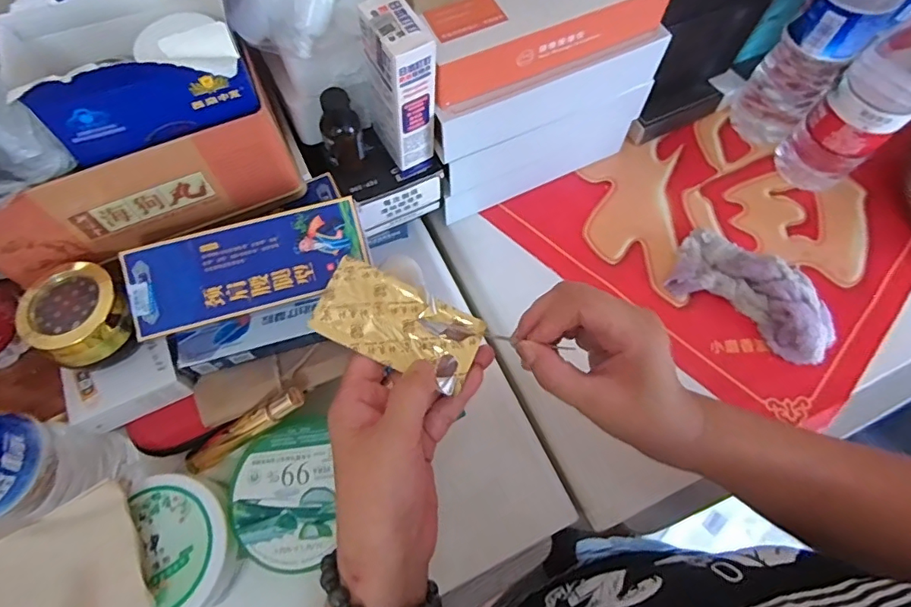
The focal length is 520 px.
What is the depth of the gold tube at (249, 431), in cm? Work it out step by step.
Opposite edges: (187, 469), (303, 391)
Physical span ≈ 10.4 cm
Apparent span = √((303 - 187)² + (469 - 391)²) = 140 px
Depth = focal length × physical span / apparent span = 520 × 10.4 / 140 = 38.6 cm
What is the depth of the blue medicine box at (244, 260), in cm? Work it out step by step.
Opposite edges: (128, 298), (364, 236)
Physical span ≈ 16.3 cm
Apparent span = √((364 - 128)² + (298 - 236)²) = 244 px
Depth = focal length × physical span / apparent span = 520 × 16.3 / 244 = 34.7 cm
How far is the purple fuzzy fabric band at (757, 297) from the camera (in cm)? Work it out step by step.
Opposite edges: (678, 247), (836, 339)
Physical span ≈ 16.1 cm
Apparent span = √((836 - 678)² + (339 - 247)²) = 183 px
Depth = focal length × physical span / apparent span = 520 × 16.1 / 183 = 45.7 cm
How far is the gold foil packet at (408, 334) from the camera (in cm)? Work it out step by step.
Opposite edges: (325, 290), (473, 364)
Physical span ≈ 10.2 cm
Apparent span = √((473 - 325)² + (364 - 290)²) = 165 px
Depth = focal length × physical span / apparent span = 520 × 10.2 / 165 = 32.1 cm
